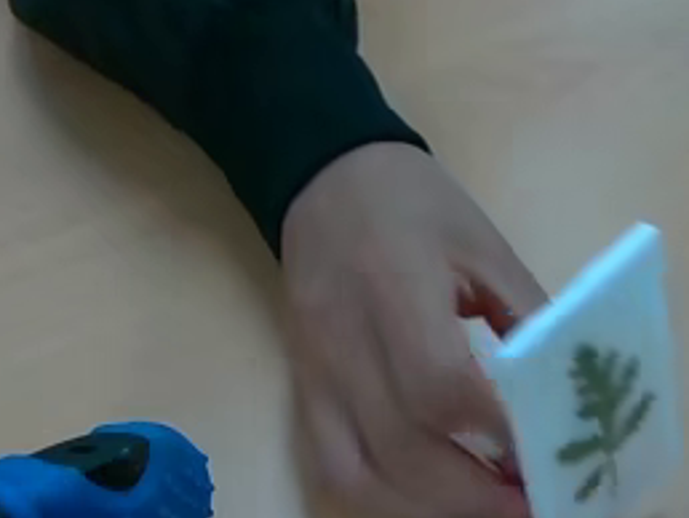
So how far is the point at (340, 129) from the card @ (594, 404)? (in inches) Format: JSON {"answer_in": 5.3}
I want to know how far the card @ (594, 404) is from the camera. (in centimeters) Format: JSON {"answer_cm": 26.7}
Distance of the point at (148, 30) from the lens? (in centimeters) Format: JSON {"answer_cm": 40.4}
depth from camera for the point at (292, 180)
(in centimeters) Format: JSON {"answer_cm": 35.4}
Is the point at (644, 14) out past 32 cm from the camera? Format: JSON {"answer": true}
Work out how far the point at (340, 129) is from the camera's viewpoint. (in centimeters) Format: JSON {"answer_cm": 35.4}
